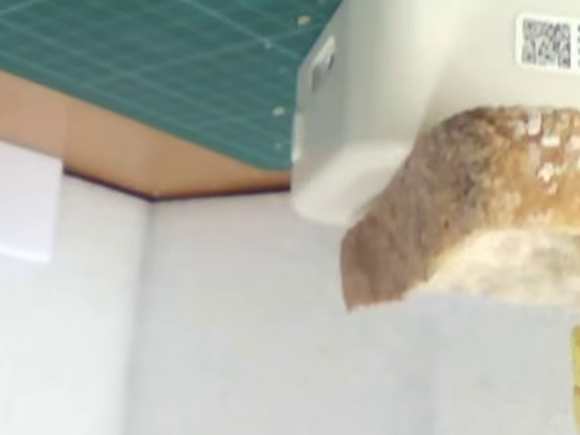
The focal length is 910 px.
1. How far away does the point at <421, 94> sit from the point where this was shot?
About 0.278 m.
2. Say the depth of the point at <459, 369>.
About 0.499 m.
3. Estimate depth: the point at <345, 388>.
About 0.534 m.
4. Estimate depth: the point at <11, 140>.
About 0.514 m.
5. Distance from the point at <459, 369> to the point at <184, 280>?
About 0.188 m.
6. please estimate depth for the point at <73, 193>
About 0.581 m.
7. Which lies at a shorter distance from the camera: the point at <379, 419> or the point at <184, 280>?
The point at <379, 419>.
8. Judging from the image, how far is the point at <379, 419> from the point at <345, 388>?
About 0.026 m.
